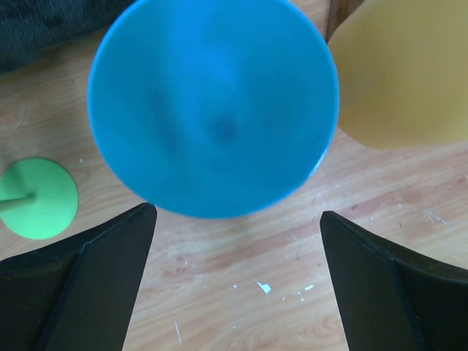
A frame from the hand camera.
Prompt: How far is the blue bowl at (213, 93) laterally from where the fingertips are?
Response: left by 13 mm

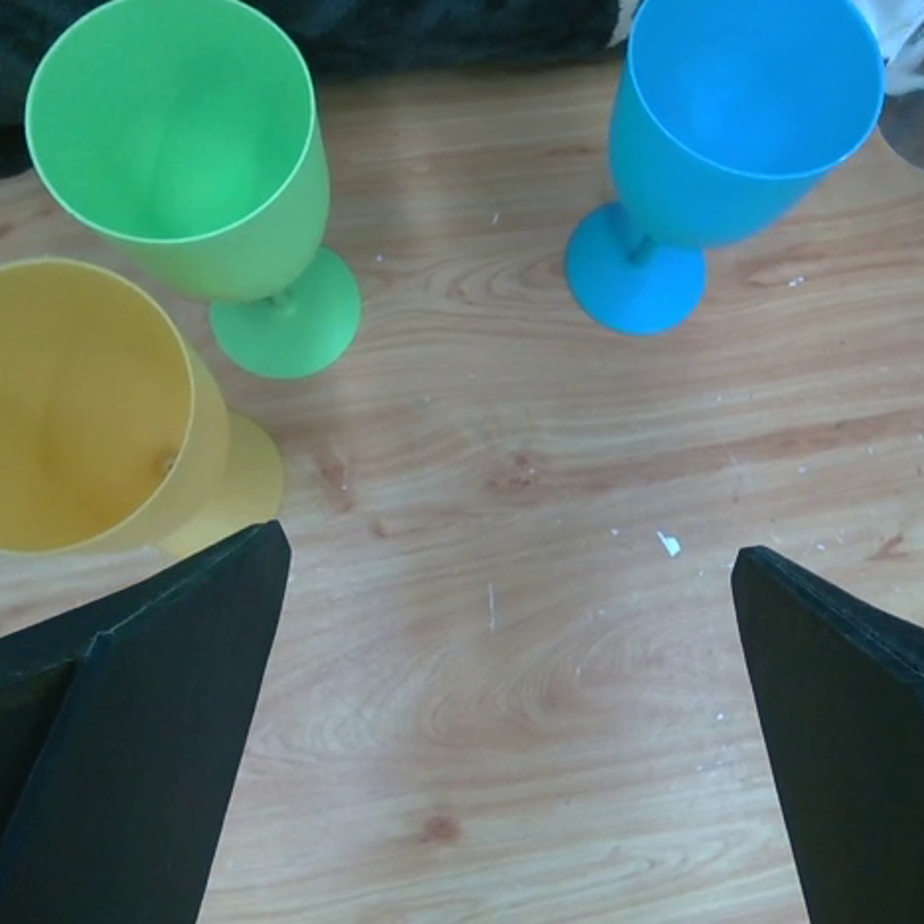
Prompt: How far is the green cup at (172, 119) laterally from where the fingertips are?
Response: left by 128 mm

